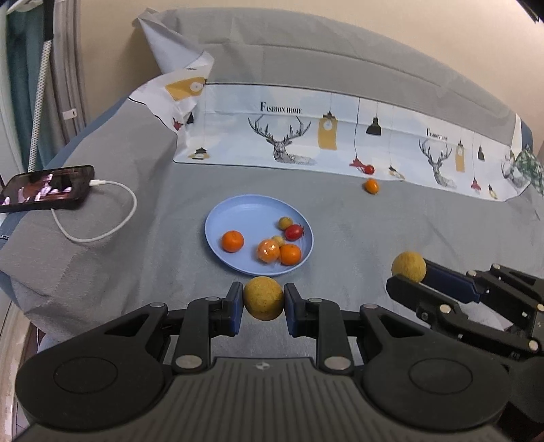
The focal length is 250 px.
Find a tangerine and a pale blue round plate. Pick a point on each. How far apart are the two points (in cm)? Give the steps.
Tangerine: pixel (233, 240), depth ≈ 41.4 cm
Pale blue round plate: pixel (254, 215), depth ≈ 49.5 cm
Gap across the image ≈ 5.3 cm
Depth gap = 49.5 − 41.4 = 8.1 cm
Total distance = √(gap across the image² + depth gap²) = √(5.3² + 8.1²) = 9.7 cm
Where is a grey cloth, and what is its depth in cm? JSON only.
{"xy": [68, 287], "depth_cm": 19.3}
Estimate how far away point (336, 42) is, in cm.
57.9
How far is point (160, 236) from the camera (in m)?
0.426
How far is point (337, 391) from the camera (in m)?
0.050
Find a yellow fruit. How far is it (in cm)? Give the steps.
Position in the image: (263, 293)
Opposite edges: (263, 276), (263, 320)
Size in pixels = 320 − 276 = 44 px
Real size ≈ 2.3 cm
Depth = focal length × real size / size in pixels = 250 × 2.3 / 44 = 13.1 cm
